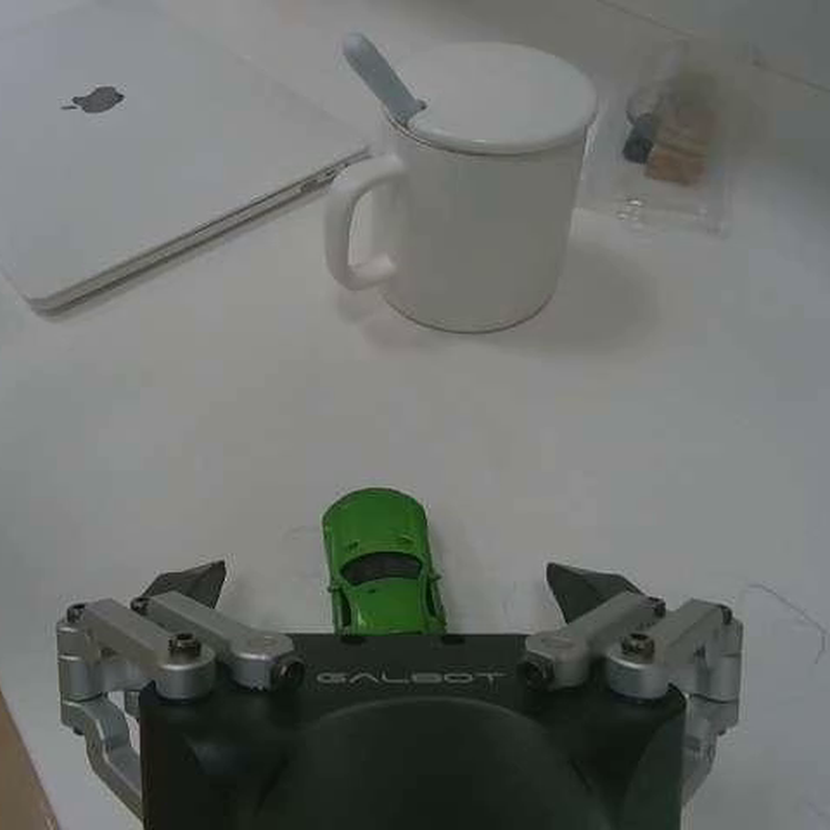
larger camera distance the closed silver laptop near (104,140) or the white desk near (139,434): closed silver laptop
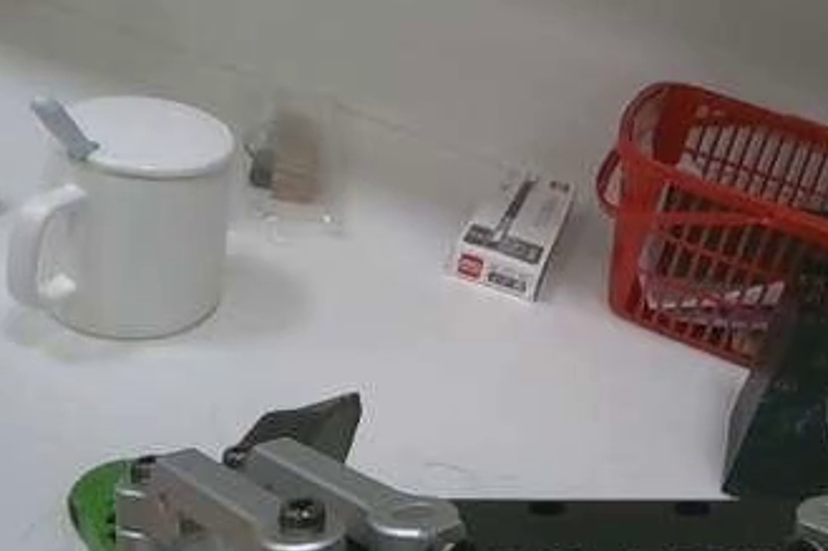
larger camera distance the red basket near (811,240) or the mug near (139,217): red basket
